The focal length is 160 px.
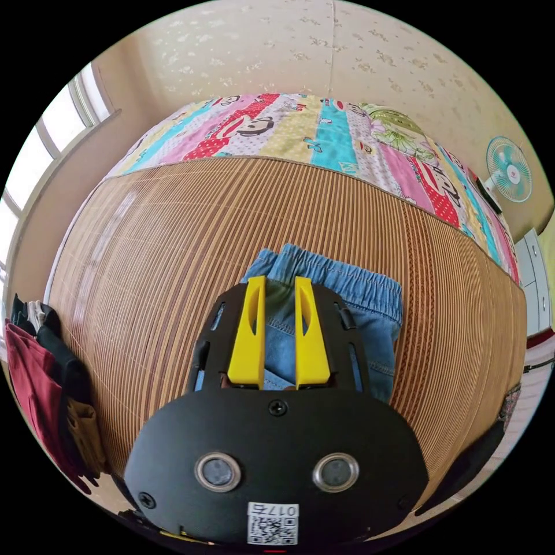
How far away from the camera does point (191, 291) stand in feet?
0.643

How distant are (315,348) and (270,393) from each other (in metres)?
0.031

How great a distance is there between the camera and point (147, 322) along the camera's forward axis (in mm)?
184

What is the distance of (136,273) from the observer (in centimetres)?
20.7

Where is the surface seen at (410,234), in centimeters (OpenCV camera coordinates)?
(22.9, -8.5, 21.6)

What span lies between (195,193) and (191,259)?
0.470ft

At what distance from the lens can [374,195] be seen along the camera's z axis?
241 millimetres

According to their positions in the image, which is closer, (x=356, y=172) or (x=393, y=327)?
(x=393, y=327)

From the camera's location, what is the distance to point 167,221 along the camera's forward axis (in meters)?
0.234

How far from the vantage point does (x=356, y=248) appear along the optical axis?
8.17 inches

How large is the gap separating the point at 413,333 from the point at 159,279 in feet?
1.213

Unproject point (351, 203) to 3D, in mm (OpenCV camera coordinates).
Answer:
(123, -134, 234)

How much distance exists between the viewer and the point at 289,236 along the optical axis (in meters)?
0.215

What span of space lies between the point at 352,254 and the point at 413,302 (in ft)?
0.379

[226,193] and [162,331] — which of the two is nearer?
[162,331]

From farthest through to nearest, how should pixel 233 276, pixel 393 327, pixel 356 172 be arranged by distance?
pixel 356 172 → pixel 233 276 → pixel 393 327

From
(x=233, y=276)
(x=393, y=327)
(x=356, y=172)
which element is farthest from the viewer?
(x=356, y=172)

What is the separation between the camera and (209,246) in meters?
0.214

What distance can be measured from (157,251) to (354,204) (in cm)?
33.2

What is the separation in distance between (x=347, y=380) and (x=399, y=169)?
0.504m

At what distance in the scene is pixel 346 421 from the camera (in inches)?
1.53

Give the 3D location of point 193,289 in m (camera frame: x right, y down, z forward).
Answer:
(-0.110, 0.008, 0.197)
